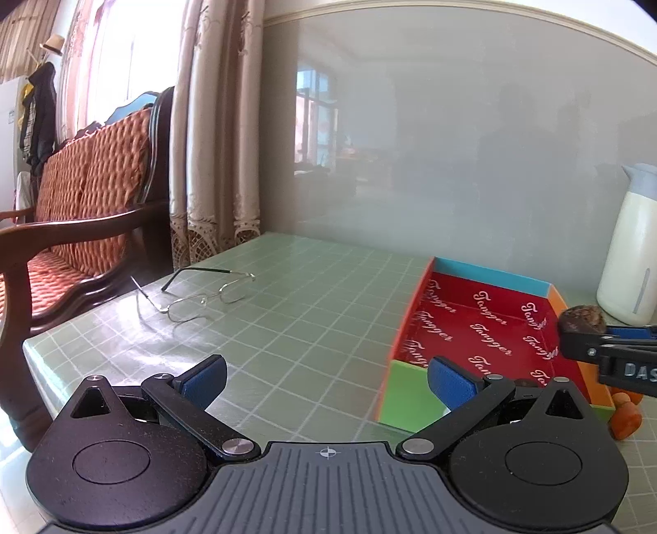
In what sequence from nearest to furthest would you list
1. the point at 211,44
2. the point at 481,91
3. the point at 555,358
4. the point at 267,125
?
1. the point at 555,358
2. the point at 481,91
3. the point at 211,44
4. the point at 267,125

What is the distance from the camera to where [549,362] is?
0.256 m

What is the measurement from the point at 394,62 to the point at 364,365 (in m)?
0.551

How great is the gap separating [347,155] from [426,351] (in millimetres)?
445

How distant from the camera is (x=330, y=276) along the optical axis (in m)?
0.438

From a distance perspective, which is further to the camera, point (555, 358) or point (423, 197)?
point (423, 197)

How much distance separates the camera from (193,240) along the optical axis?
611 millimetres

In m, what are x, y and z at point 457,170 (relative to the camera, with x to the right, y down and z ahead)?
(0.236, -0.207, 0.500)

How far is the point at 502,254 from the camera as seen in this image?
0.509 m

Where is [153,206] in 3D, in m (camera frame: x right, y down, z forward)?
(-0.413, -0.183, 0.625)

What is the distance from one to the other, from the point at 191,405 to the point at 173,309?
28.2 centimetres

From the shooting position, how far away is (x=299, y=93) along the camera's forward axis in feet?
1.881

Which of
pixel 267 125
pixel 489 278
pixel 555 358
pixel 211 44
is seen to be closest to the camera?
pixel 555 358

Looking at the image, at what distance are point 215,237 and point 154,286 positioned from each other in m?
0.286

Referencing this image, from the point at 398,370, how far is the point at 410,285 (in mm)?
268

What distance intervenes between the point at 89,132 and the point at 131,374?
1217 mm

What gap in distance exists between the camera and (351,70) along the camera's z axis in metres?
0.511

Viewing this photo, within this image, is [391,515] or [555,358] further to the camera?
[555,358]

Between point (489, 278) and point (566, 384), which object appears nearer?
point (566, 384)

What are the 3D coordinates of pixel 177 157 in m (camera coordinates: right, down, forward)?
(-0.320, -0.268, 0.554)

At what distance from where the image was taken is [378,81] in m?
0.499

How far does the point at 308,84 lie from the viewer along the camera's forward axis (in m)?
0.557

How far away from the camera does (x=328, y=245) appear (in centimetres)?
58.1
